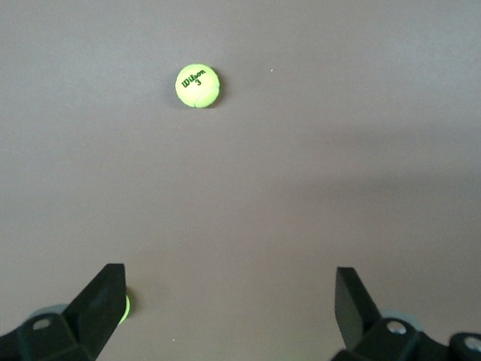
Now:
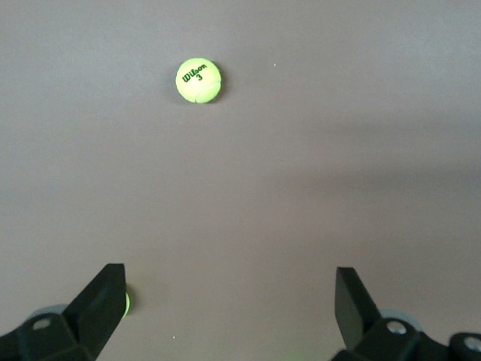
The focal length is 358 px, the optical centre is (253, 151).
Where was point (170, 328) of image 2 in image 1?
[170, 330]
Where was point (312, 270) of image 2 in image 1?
[310, 272]
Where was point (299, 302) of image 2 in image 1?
[298, 303]
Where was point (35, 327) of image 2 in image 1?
on the gripper
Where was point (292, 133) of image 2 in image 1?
[289, 136]
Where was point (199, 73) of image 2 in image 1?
[198, 78]
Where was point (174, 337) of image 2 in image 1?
[174, 339]
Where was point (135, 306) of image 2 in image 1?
[135, 308]
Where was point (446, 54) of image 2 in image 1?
[438, 58]
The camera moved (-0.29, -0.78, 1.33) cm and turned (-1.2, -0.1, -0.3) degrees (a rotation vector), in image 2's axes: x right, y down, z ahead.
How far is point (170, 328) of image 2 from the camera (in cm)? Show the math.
Same point in image 1: (170, 330)
Lens distortion: small
Without the rotation = (170, 330) rotated by (1.2, 0.1, 0.3) degrees = (171, 320)
Parallax in y = 320 - 328 = -8 px, too small to triangulate
Depth by eye ≈ 66.7 cm
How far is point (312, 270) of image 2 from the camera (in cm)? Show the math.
Same point in image 1: (310, 272)
Lens distortion: small
Without the rotation = (310, 272) rotated by (1.2, 0.1, 0.3) degrees = (310, 264)
Parallax in y = 264 - 270 = -6 px, too small to triangulate
Depth by eye ≈ 64.3 cm
